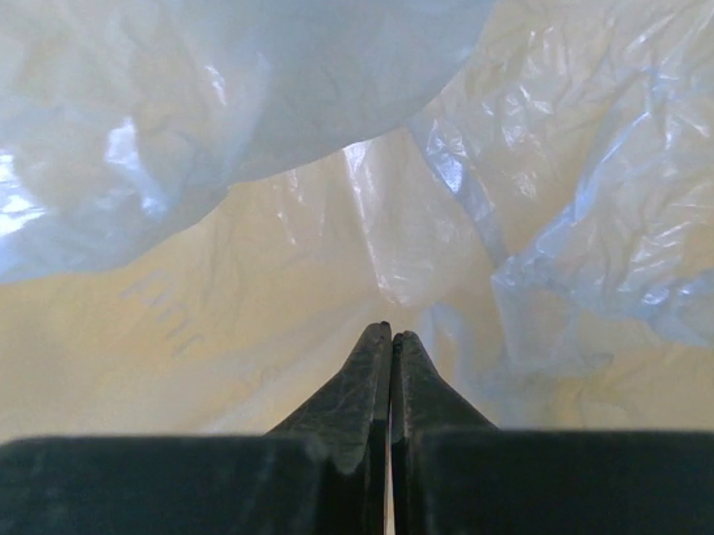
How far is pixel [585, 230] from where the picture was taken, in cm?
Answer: Approximately 14.8 centimetres.
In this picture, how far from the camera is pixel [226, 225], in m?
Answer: It's about 0.184 metres away.
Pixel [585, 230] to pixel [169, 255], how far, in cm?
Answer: approx 12.6 centimetres
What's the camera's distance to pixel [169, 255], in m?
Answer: 0.183 metres, roughly.
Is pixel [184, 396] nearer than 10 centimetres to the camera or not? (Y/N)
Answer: N.
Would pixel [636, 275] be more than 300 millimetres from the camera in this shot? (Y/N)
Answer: N.
